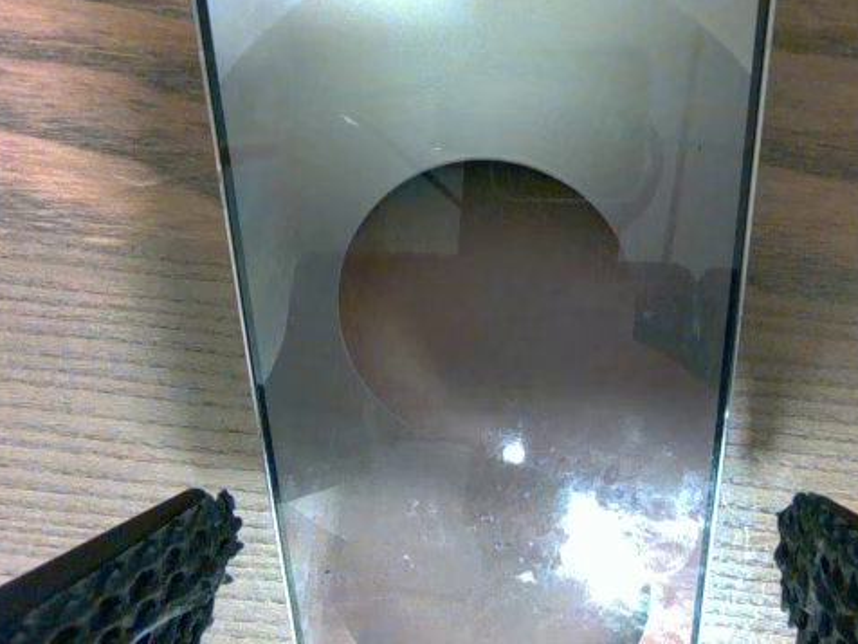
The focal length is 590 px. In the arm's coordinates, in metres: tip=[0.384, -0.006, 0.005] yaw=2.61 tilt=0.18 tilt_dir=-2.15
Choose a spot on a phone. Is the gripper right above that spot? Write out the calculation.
Phone: at (494, 356)
Where the gripper would land: (501, 502)
Offset right in the picture ≈ -0.001 m
Offset up in the picture ≈ 0.027 m
Picture right, in the arm's axes = (cos(yaw), sin(yaw)) = (cos(2.61), sin(2.61)) = (-0.862, 0.507)
Picture up, in the arm's axes = (-sin(yaw), cos(yaw)) = (-0.507, -0.862)
Move = offset right · picture right + offset up · picture up = -0.001 · (-0.862, 0.507) + 0.027 · (-0.507, -0.862) = (-0.013, -0.024) m
New position = tip + move = (0.384, -0.006) + (-0.013, -0.024) = (0.371, -0.030) m
Distance to move = √((-0.013)² + (-0.024)²) = 0.027 m
Lined up (within 0.02 m)? 0.027 ≥ 0.02, so no
